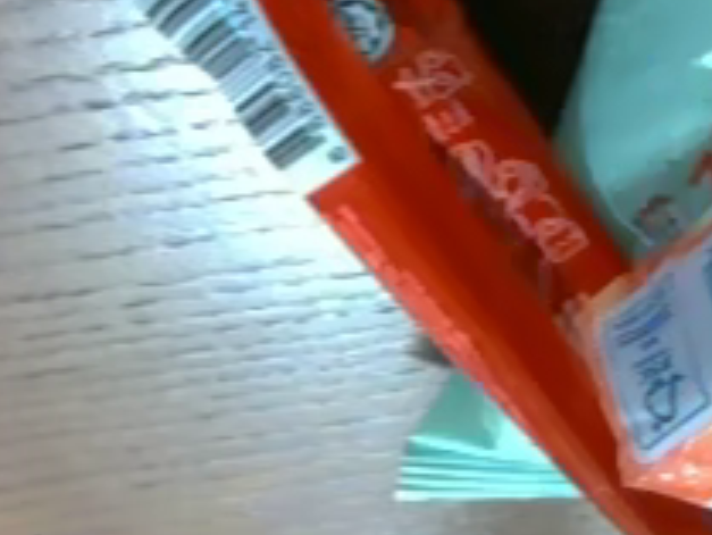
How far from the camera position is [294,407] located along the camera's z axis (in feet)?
0.622

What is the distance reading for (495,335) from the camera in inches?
5.17

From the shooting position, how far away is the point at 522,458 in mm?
165

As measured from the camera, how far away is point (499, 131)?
0.405ft

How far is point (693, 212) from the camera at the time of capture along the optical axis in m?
0.120

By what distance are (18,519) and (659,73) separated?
5.79 inches

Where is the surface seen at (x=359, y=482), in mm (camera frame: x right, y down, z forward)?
(2, 38, 202)

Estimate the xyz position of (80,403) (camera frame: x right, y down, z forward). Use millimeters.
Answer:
(-42, 21, 192)

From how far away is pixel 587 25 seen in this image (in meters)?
0.136

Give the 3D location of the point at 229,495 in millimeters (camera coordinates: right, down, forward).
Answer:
(-20, 40, 207)

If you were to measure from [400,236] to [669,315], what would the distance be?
0.109 ft

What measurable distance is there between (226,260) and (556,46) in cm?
5.9

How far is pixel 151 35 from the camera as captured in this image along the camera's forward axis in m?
0.144

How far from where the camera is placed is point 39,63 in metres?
0.149

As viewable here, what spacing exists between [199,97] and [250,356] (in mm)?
48

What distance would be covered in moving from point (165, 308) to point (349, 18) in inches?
2.69

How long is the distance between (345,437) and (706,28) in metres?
0.107

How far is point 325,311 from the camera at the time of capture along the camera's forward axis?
174 mm
